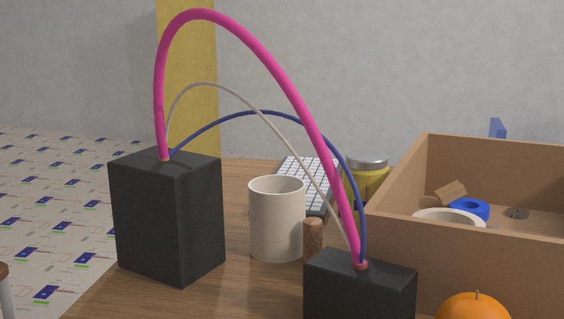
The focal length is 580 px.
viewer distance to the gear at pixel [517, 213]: 96.5 centimetres
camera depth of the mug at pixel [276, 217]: 81.2 centimetres
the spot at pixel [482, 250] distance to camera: 65.4 centimetres
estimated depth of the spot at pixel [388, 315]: 61.9 centimetres
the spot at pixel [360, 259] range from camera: 64.6 centimetres
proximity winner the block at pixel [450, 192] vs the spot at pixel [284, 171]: The block at pixel [450, 192]
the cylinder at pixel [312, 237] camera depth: 80.7 centimetres
